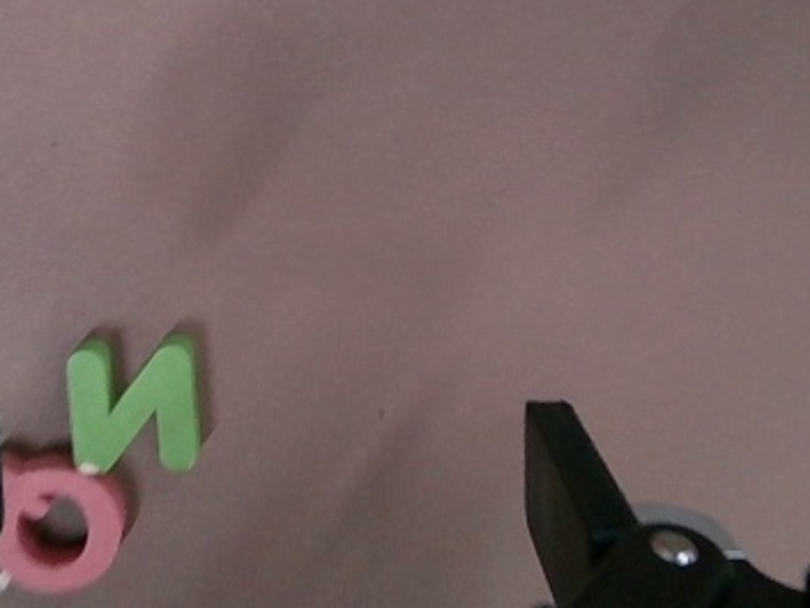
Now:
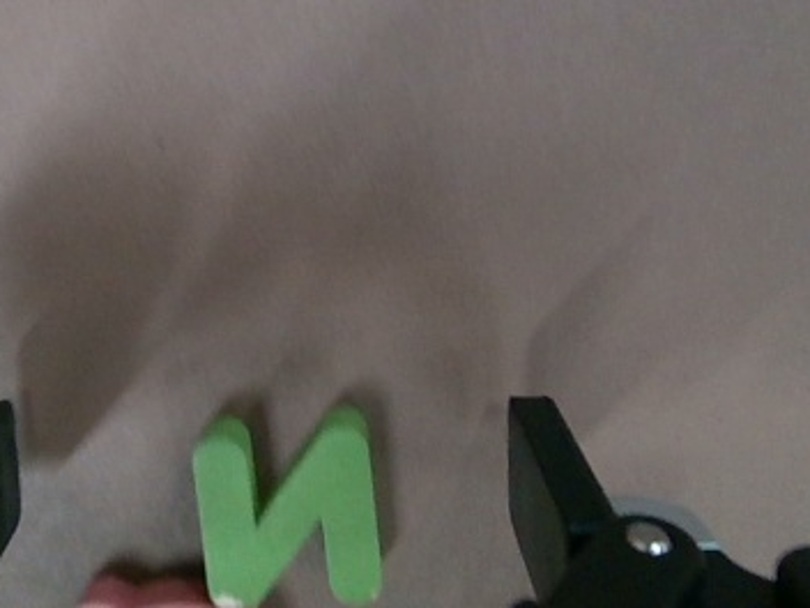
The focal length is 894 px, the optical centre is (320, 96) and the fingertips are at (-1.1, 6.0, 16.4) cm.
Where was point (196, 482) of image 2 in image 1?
[68, 384]
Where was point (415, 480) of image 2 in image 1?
[226, 386]
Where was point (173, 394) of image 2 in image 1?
[57, 323]
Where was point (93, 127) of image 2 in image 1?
[6, 131]
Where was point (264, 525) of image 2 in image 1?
[115, 414]
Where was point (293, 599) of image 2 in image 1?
[134, 466]
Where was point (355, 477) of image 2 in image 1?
[181, 382]
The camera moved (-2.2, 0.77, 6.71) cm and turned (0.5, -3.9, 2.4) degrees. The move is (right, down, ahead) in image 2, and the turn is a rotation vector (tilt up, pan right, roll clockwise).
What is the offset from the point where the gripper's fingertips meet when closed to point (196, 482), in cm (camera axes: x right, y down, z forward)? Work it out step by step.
Match in image 1: (68, 384)
Lens distortion: small
Without the rotation = (68, 384) rotated by (-0.5, 3.9, -2.4) degrees = (144, 397)
Shift in y = 397 - 482 = -85 px
Pixels from centre = 397 - 96 = 301 px
Depth = (focal length × move down - pixels from centre × move ahead) / shift = (894 × 0.77 - 301 × 6.71) / (-85) = (688.38 - 2019.71) / (-85) = -1331.33 / (-85) = 15.7 cm
Right of the camera = (x - centre x) × depth / focal length = (196 - 320) × 15.7 / 894 = -2.2 cm
Down from the camera = (y - centre y) × depth / focal length = (482 - 96) × 15.7 / 894 = 6.8 cm
Offset = (right, down, depth) - fingertips = (-2.2, 6.8, 15.7) - (-1.1, 6.0, 16.4) = (-1.1, 0.8, -0.7) cm
Between the fingers? yes
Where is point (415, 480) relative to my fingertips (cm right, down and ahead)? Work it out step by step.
Match in image 1: (226, 386)
Lens distortion: small
Without the rotation = (226, 386) rotated by (-0.5, 3.9, -2.4) degrees = (299, 396)
Shift in x = 299 - 415 = -116 px
Pixels from centre = 299 - 320 = -21 px
Depth = (focal length × move right - pixels from centre × move ahead) / shift = (894 × (-2.2) - (-21) × 6.71) / (-116) = (-1966.8 - (-140.91)) / (-116) = -1825.89 / (-116) = 15.7 cm
Right of the camera = (x - centre x) × depth / focal length = (415 - 320) × 15.7 / 894 = 1.7 cm
Down from the camera = (y - centre y) × depth / focal length = (480 - 96) × 15.7 / 894 = 6.7 cm
Offset = (right, down, depth) - fingertips = (1.7, 6.7, 15.7) - (-1.1, 6.0, 16.4) = (2.8, 0.7, -0.7) cm
Between the fingers? maybe
